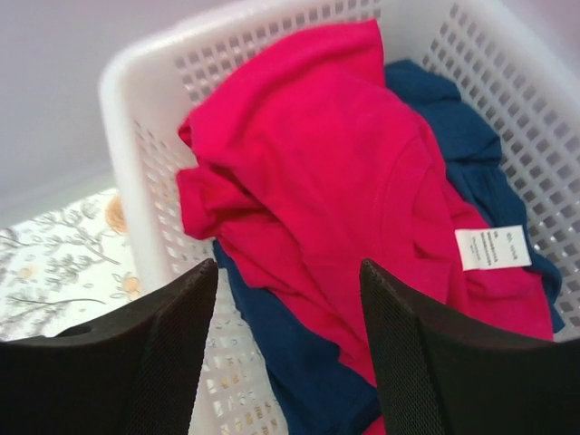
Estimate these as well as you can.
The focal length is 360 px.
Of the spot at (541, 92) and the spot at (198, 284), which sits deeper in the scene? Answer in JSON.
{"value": "spot at (541, 92)"}
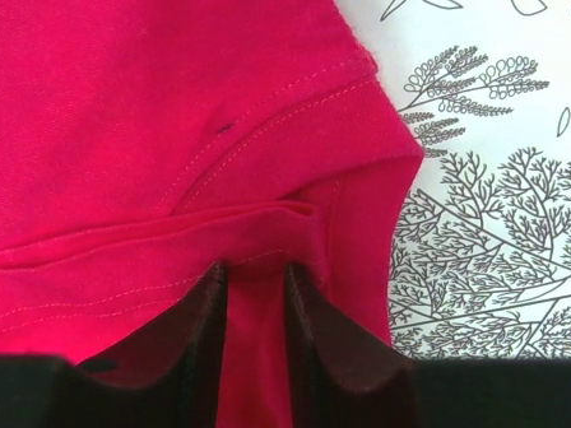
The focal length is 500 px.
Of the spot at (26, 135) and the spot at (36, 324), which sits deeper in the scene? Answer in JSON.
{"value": "spot at (36, 324)"}
